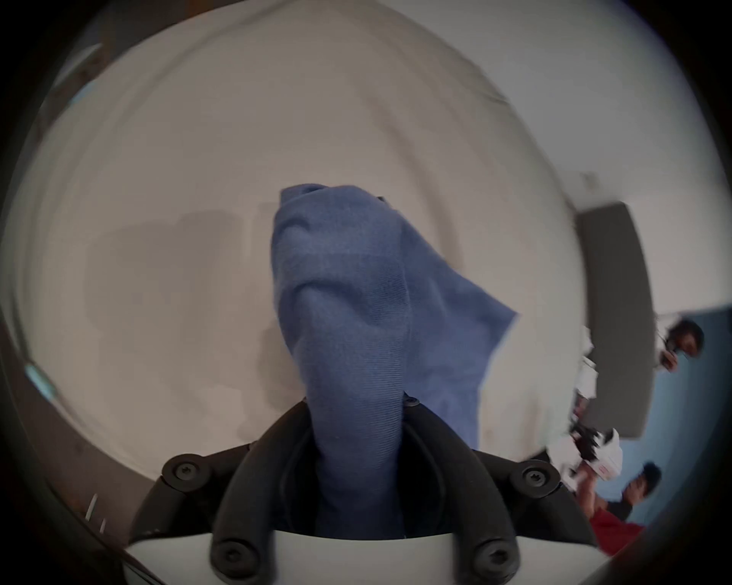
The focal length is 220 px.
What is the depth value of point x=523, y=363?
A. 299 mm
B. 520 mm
A
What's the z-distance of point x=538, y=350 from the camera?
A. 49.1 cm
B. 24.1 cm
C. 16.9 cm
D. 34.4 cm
D
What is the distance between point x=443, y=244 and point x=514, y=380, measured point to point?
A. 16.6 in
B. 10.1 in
B
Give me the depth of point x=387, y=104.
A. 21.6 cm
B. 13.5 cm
A
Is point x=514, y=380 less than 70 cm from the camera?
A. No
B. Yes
B
